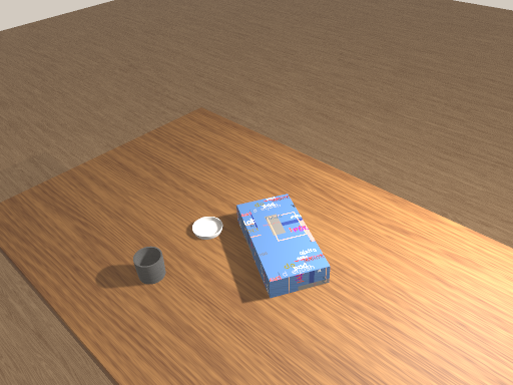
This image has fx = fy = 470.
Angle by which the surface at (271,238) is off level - 0°
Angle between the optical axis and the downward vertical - 53°
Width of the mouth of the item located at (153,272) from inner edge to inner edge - 0.047 meters
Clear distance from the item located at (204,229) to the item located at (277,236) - 0.034 meters
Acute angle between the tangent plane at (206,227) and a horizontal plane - 0°
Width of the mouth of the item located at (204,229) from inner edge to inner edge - 0.059 meters
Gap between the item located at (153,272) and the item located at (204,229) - 0.094 meters
